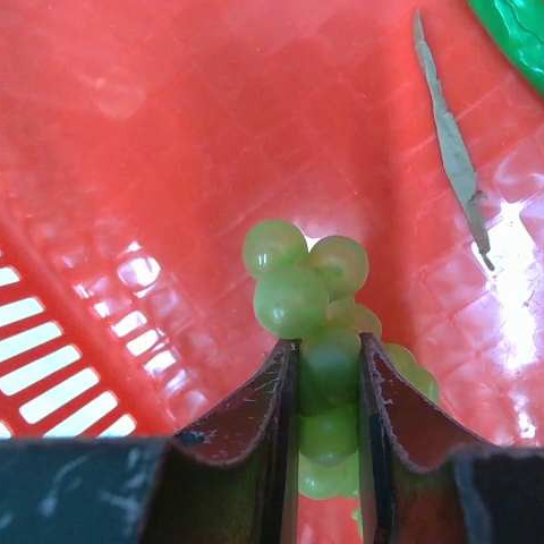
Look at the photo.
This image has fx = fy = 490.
Measured across, the green fruit at 290,299 comes to 2.0 cm.
Out of the green fruit at 290,299 and the green chili at 530,36, the one further from the camera is the green chili.
